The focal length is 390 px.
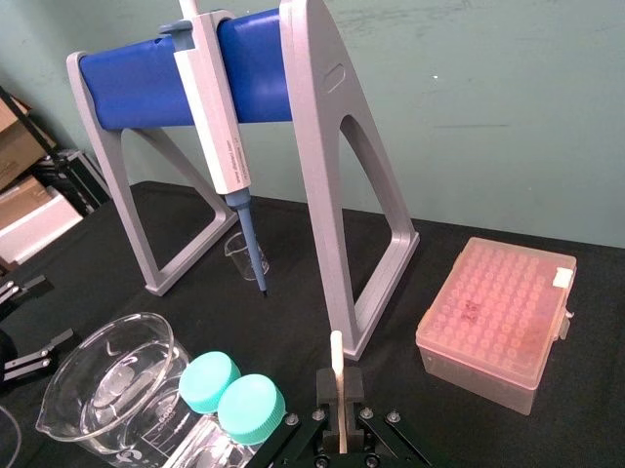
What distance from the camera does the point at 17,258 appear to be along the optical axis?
1486 millimetres

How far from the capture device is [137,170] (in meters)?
1.474

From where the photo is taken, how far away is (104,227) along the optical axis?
703mm

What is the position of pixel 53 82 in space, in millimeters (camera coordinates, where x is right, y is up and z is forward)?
(-916, 551, 1326)

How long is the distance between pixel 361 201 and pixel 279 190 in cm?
25.4

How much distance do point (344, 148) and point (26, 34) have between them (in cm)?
113.4

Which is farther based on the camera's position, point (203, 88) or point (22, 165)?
point (22, 165)

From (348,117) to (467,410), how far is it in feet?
0.777

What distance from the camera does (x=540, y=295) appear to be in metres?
0.281

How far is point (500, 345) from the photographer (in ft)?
0.865

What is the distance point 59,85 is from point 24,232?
583 millimetres

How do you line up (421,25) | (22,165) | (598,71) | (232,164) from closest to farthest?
(232,164) → (598,71) → (421,25) → (22,165)

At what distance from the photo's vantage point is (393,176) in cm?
35.7

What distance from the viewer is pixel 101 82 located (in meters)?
0.368

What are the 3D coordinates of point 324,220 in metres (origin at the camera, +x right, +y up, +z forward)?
(0.006, 0.014, 0.282)

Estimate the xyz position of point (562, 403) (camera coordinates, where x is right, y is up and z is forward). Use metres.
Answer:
(0.176, -0.117, 0.272)

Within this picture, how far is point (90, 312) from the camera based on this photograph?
52.1 centimetres

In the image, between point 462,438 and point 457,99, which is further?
point 457,99

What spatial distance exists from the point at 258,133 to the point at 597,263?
0.772 m

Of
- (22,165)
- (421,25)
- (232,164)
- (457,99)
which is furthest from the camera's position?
(22,165)

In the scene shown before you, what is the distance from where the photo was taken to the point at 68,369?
0.270m

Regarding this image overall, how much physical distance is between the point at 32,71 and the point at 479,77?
4.961ft

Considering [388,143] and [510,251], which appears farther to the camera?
[388,143]
